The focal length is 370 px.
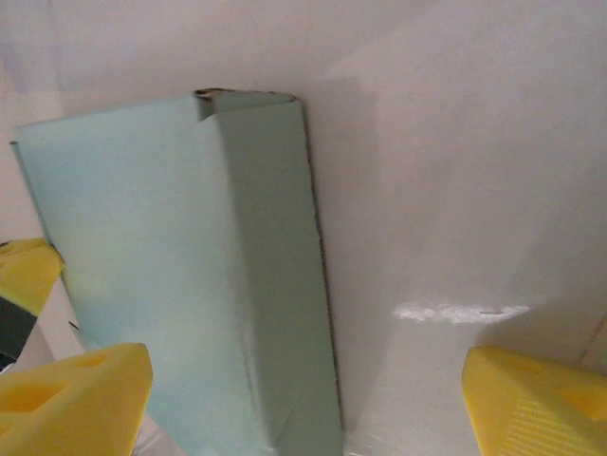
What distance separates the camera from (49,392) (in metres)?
0.071

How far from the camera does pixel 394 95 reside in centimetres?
8.4

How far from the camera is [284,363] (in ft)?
0.342

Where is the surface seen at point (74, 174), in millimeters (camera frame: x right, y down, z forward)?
(-95, -22, 155)

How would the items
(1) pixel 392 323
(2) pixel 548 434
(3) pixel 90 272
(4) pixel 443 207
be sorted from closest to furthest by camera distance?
(2) pixel 548 434 → (4) pixel 443 207 → (1) pixel 392 323 → (3) pixel 90 272

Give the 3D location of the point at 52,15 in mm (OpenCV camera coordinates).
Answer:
(-130, -110, 192)

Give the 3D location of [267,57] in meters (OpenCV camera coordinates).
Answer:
(-0.010, -0.048, 0.105)

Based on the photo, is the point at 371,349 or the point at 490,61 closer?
the point at 490,61

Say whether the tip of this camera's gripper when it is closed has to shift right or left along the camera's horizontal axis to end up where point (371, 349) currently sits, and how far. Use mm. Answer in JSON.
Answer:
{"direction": "right", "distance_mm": 20}

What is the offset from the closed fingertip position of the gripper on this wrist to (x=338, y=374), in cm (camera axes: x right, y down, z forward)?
(1.1, 1.8, 3.6)

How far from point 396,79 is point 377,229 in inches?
1.46

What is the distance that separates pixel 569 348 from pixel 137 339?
0.162 m

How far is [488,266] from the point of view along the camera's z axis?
82 millimetres

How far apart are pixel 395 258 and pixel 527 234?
1.26 inches

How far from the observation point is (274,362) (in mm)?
101

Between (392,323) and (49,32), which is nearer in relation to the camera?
(392,323)

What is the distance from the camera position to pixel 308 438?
0.393ft

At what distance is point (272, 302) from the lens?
9.7 centimetres

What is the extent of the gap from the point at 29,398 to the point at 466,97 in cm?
10.4

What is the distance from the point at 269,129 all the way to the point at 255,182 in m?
0.013

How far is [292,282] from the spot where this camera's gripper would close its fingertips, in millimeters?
21

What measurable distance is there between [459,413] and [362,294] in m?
0.041

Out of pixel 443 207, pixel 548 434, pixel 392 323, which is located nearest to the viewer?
pixel 548 434

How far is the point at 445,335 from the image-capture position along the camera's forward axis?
95 mm

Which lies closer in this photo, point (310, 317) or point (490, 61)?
point (490, 61)

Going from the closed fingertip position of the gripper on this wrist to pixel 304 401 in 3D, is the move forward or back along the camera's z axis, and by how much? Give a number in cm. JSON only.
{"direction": "forward", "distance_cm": 2.1}

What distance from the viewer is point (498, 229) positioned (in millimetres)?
78
